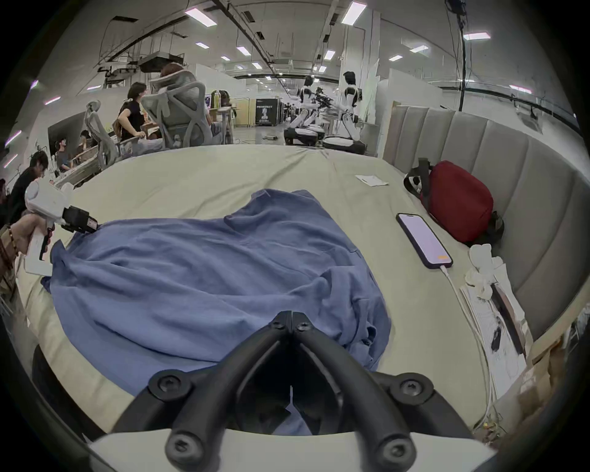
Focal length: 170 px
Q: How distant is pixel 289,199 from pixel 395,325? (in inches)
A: 10.6
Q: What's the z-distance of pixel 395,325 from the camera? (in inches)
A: 6.7
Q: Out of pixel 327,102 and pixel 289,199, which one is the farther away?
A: pixel 327,102
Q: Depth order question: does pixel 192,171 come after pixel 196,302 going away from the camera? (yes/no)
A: yes
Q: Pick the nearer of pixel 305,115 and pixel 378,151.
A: pixel 378,151
